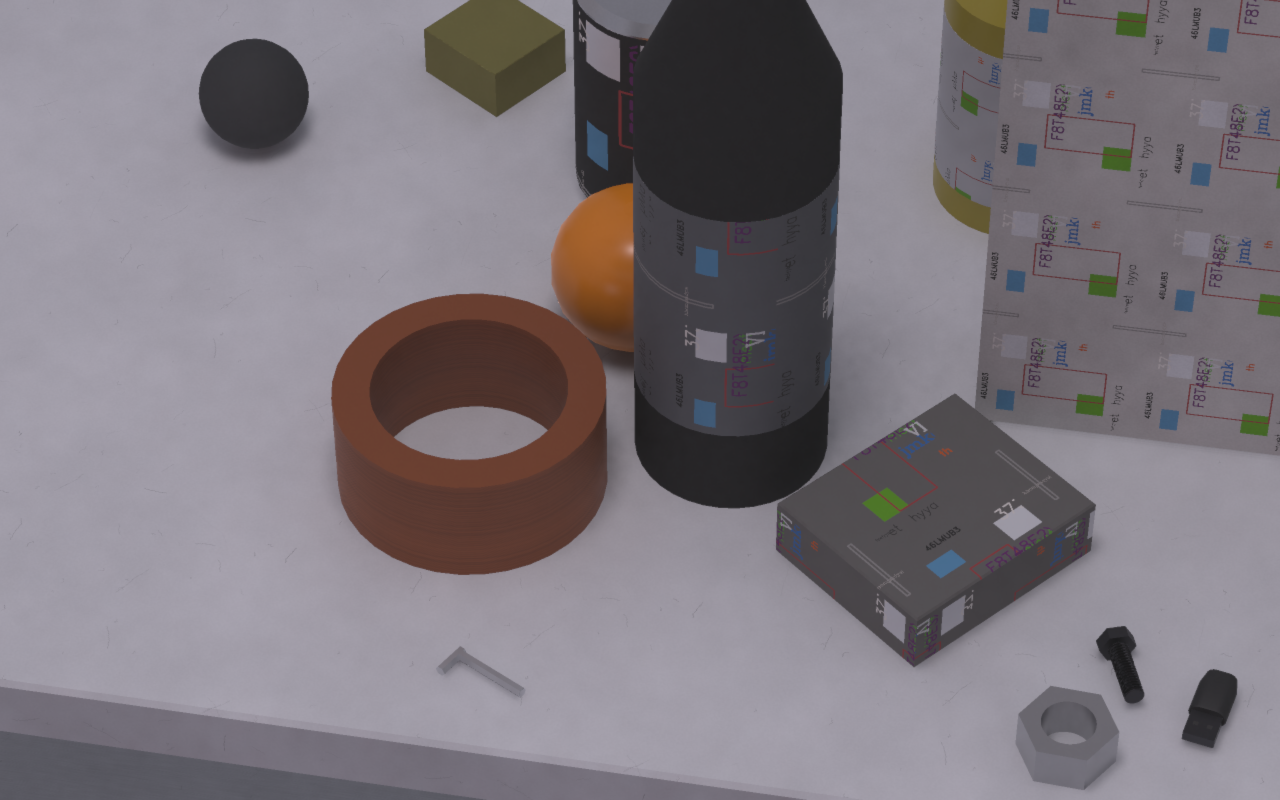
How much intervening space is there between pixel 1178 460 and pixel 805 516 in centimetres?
16.1

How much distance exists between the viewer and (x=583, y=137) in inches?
65.00

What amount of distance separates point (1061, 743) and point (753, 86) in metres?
0.262

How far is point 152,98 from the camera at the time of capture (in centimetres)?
172.5

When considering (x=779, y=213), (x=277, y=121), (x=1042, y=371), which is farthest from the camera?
(x=277, y=121)

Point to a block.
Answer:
(495, 52)

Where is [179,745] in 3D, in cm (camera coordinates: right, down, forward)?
(-17.2, 12.9, 149.7)

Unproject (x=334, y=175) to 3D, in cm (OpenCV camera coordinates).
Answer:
(-12.9, -9.4, 168.9)

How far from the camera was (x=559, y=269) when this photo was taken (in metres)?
1.587

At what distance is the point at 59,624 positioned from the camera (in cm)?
151.1

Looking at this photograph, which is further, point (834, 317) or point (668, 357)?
point (834, 317)

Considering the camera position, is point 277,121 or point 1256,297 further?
point 277,121

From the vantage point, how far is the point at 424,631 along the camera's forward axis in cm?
150.8

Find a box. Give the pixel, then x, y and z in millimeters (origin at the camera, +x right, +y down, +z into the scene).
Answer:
(934,528), at (111, 48, 1508)

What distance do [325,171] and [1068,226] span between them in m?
0.348

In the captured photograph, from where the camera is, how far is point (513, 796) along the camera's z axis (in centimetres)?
148.3

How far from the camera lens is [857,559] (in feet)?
4.910

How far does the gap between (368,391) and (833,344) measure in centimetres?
20.2

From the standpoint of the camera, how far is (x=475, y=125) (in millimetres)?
1712
